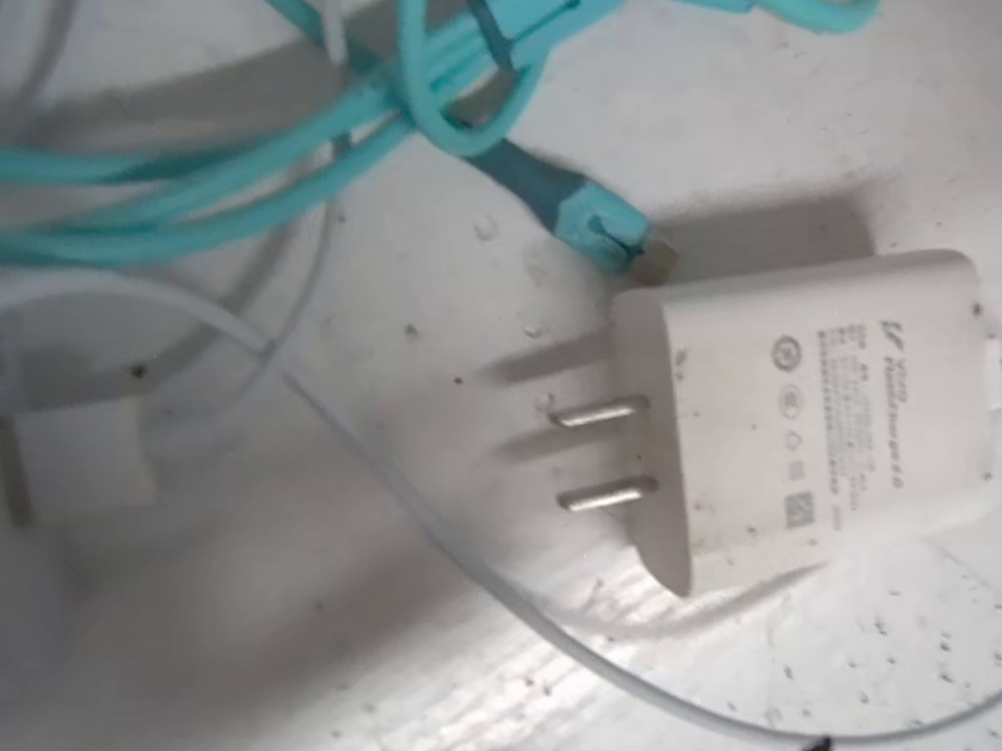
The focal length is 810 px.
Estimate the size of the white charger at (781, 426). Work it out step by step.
Physical span ≈ 6.4 cm
Endpoints: (633, 446), (999, 397)
Span in pixels = sqrt((999 - 633)^2 + (446 - 397)^2) = 369 px
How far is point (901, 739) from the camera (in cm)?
16.9
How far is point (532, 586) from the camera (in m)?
0.140
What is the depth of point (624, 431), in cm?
14.4
